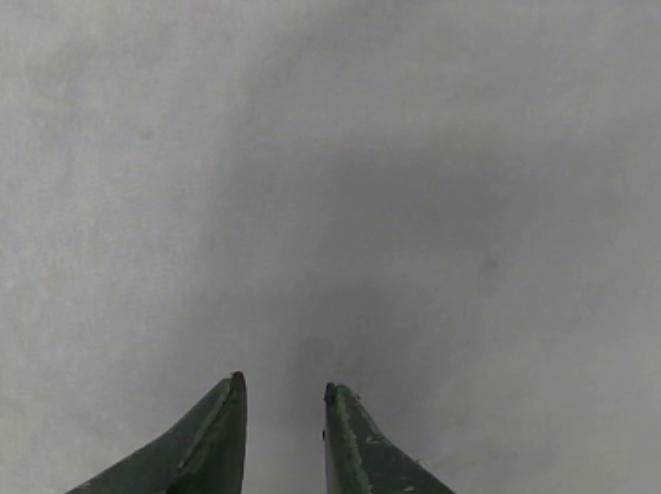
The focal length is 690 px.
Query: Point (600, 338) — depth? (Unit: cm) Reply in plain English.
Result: The camera sees point (600, 338) at a depth of 21.5 cm.
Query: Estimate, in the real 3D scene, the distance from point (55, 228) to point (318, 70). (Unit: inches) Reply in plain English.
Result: A straight line from point (55, 228) to point (318, 70) would be 3.1 in long.
